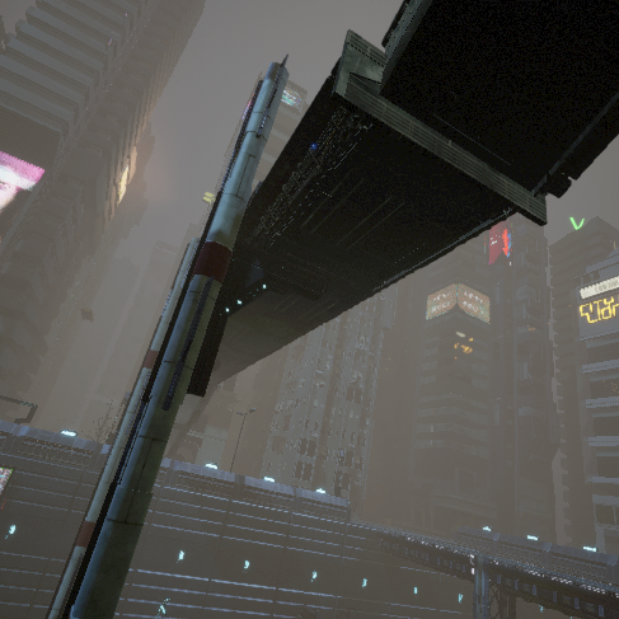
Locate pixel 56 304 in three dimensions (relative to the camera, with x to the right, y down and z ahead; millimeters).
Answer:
(-40434, -771, 64691)

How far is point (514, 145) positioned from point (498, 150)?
313mm

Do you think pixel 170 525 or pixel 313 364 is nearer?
pixel 170 525

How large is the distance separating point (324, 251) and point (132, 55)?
2642 inches

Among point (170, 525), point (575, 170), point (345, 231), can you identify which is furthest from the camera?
point (170, 525)

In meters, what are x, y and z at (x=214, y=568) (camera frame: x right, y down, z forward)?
(-7.88, 21.44, 33.29)

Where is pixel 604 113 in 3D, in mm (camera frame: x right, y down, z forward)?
(5889, -3904, 8218)

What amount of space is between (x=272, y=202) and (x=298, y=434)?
4780 centimetres

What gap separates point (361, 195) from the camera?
10.1m

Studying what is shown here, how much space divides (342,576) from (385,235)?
37843 mm

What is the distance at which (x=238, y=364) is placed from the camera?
2614 cm

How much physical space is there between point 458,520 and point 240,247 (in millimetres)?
65481

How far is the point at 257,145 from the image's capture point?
1340cm

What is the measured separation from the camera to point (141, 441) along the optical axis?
9310mm

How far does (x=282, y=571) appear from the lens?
35591 mm

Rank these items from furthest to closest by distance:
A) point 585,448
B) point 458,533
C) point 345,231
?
1. point 585,448
2. point 458,533
3. point 345,231

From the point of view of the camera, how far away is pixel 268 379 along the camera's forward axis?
72.8 metres

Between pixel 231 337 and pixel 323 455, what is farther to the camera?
pixel 323 455

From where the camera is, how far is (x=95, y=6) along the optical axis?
53.9m

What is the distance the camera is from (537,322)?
77.3 m

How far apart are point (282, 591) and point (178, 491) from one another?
12.7 meters

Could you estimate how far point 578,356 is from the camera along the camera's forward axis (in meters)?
74.0
